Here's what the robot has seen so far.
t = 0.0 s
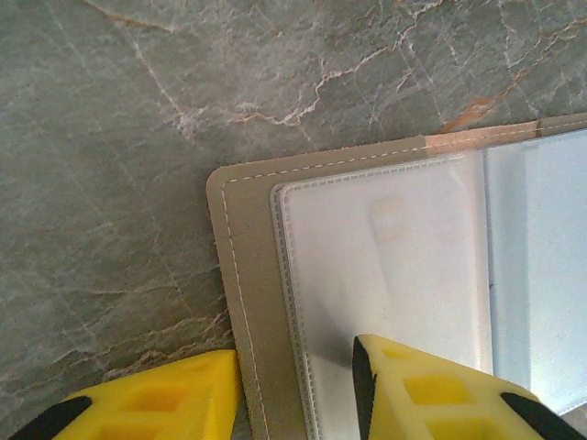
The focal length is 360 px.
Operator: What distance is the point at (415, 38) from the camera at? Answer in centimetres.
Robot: Roughly 9.8 cm.
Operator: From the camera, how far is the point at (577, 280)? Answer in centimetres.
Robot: Roughly 12.3 cm.
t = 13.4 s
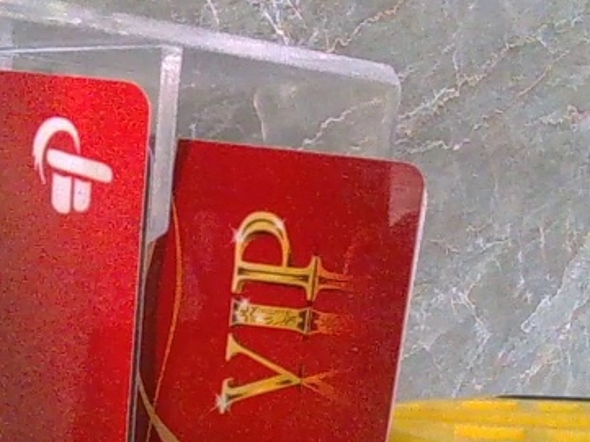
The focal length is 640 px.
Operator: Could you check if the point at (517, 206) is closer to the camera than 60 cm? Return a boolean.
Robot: True
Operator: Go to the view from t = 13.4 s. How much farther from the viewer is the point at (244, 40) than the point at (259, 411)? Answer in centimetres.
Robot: Roughly 6.0 cm.
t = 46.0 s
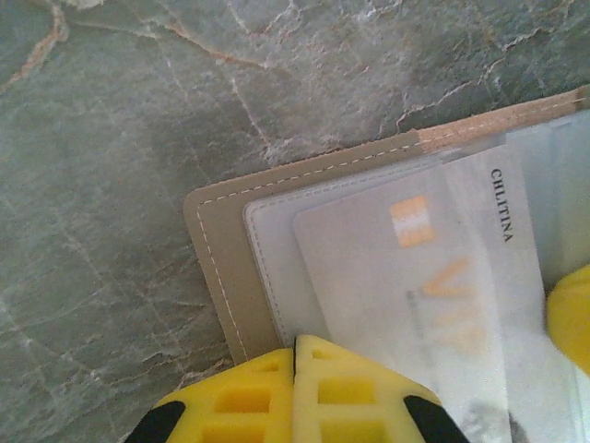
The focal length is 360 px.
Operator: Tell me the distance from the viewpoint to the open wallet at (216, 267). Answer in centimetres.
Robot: Roughly 9.1 cm.
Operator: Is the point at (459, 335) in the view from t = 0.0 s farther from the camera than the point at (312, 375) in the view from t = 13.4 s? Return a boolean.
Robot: True
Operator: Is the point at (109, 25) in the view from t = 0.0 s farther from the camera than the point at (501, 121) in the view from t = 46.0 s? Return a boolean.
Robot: False
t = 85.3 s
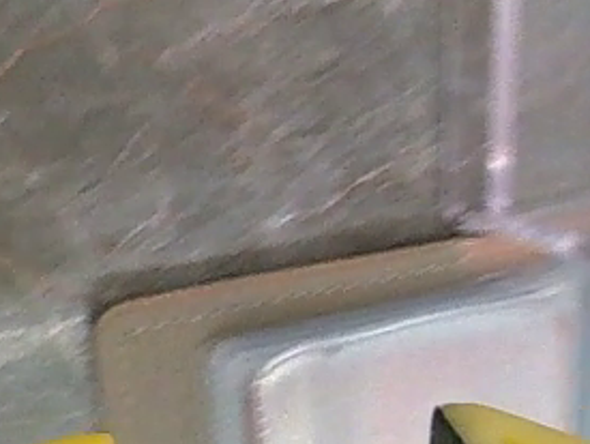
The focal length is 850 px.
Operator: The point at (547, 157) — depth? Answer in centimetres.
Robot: Roughly 14.3 cm.
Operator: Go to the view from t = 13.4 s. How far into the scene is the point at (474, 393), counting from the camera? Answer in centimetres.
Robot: Roughly 23.5 cm.
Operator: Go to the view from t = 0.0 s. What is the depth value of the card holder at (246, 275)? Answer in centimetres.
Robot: Roughly 9.1 cm.
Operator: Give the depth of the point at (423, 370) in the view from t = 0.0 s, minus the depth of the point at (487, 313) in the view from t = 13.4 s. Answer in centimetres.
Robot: -16.0 cm.
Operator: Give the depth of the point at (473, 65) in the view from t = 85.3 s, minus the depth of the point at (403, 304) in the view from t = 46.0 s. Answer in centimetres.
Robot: 3.9 cm.
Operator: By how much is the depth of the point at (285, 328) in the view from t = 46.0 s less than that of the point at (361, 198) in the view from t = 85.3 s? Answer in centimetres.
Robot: 3.9 cm.
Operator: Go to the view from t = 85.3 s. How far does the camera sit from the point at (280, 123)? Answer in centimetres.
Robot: Roughly 12.3 cm.
